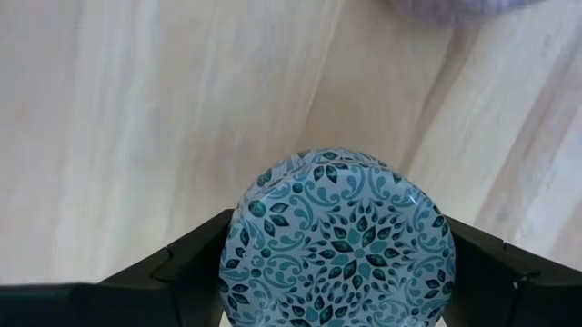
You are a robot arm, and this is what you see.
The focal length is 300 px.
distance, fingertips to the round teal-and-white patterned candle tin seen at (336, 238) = 3.7 centimetres.
